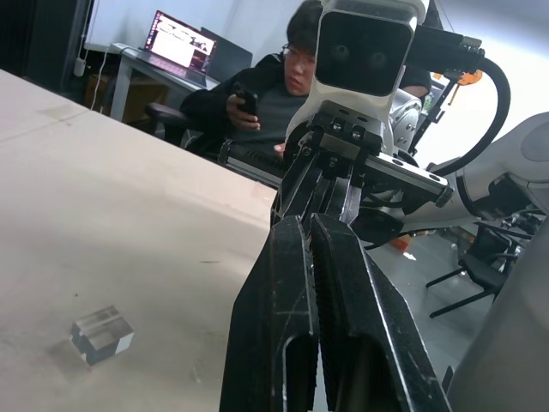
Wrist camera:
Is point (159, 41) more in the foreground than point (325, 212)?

No.

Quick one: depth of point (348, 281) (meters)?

0.065 m.

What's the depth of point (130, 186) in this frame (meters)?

0.439 m.

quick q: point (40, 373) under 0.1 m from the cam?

No.

